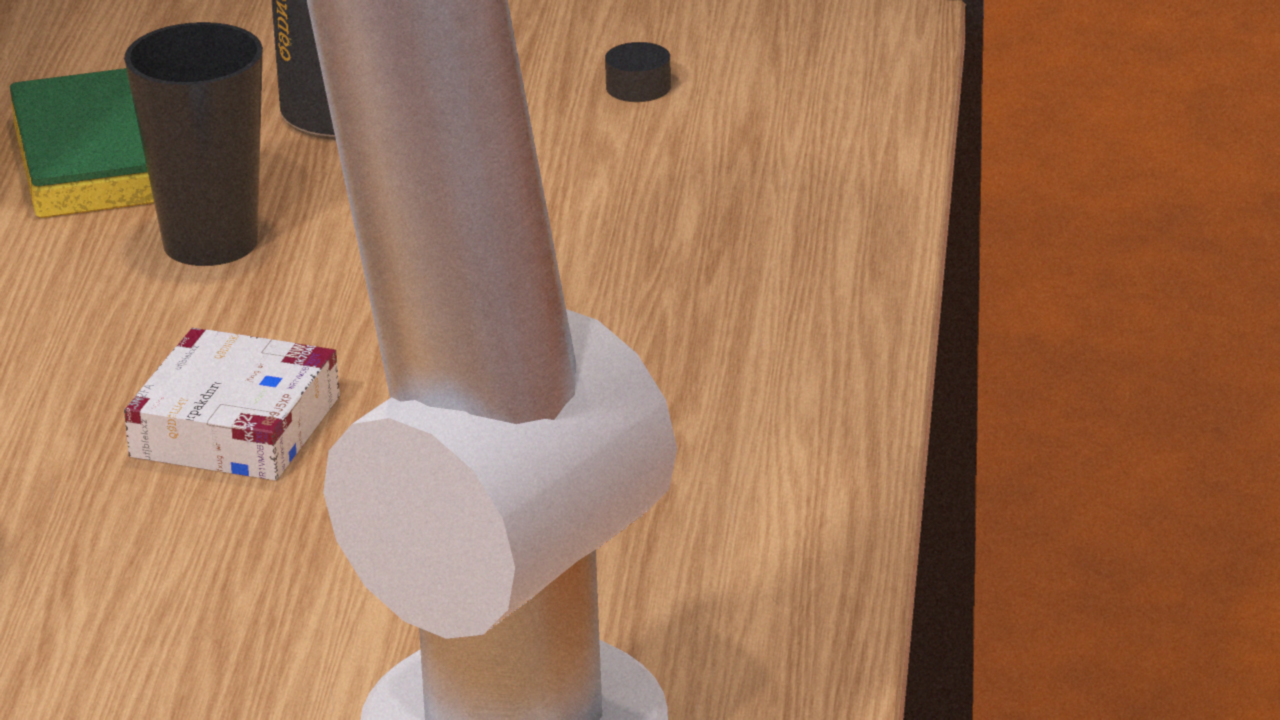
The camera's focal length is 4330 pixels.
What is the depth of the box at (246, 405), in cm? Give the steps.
Physical size ≈ 8.8 cm
Edges: (141, 390), (323, 417)
Size in pixels = sqrt((323 - 141)^2 + (417 - 390)^2) = 184 px
Depth = focal length * physical size / size in pixels = 4330 * 8.8 / 184 = 207.1 cm
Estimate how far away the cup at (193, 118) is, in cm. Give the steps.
Physical size ≈ 12.5 cm
Edges: (193, 22), (193, 265)
Size in pixels = 265 - 22 = 243 px
Depth = focal length * physical size / size in pixels = 4330 * 12.5 / 243 = 222.7 cm
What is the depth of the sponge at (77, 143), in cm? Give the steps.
Physical size ≈ 6.3 cm
Edges: (21, 155), (138, 131)
Size in pixels = sqrt((138 - 21)^2 + (155 - 131)^2) = 119 px
Depth = focal length * physical size / size in pixels = 4330 * 6.3 / 119 = 229.2 cm
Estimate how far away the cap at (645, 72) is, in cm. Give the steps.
Physical size ≈ 3.6 cm
Edges: (605, 72), (670, 72)
Size in pixels = 670 - 605 = 65 px
Depth = focal length * physical size / size in pixels = 4330 * 3.6 / 65 = 239.8 cm
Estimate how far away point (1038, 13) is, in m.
4.19
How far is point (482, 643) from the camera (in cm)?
176.6
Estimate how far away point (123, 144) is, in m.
2.29
